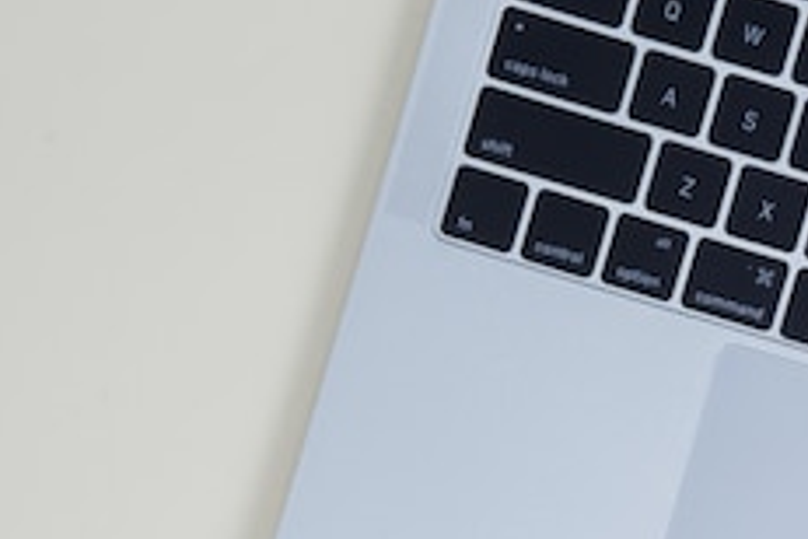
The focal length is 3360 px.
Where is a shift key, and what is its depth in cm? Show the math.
Location: (557, 145)
Opposite edges: (473, 120), (641, 173)
Size in pixels = sqrt((641 - 473)^2 + (173 - 120)^2) = 176 px
Physical size: about 4.0 cm
Depth = focal length * physical size / size in pixels = 3360 * 4.0 / 176 = 76.4 cm
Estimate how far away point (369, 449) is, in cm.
76.9
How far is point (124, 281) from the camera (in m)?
0.79
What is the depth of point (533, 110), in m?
0.76
